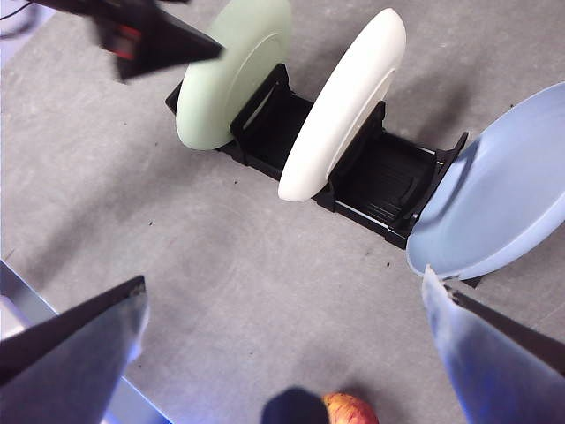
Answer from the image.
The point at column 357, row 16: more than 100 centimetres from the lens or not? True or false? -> False
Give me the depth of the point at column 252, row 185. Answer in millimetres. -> 496 millimetres
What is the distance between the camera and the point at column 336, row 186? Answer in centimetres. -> 43.6 centimetres
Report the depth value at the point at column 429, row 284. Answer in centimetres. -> 11.2 centimetres
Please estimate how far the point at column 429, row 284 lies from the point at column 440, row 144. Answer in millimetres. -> 387 millimetres
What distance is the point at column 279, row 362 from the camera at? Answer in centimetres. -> 40.6 centimetres
